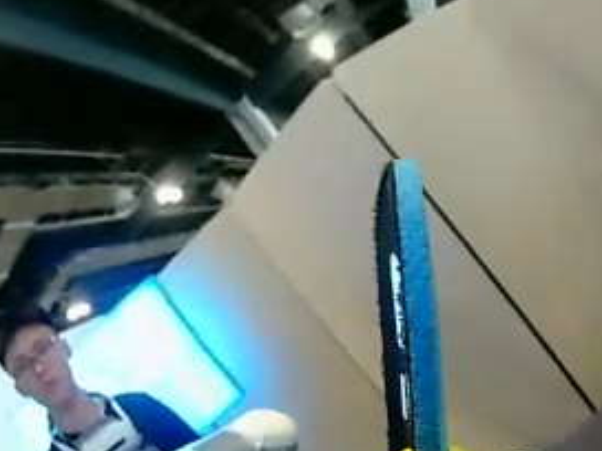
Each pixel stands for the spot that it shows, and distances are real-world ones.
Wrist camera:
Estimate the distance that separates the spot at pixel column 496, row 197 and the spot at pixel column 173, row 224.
504 centimetres.

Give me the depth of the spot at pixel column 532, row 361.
149 centimetres.

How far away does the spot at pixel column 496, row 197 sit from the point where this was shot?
152 centimetres.

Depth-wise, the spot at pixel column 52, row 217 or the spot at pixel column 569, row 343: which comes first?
The spot at pixel column 569, row 343.

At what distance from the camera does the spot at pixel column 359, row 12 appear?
494 centimetres.

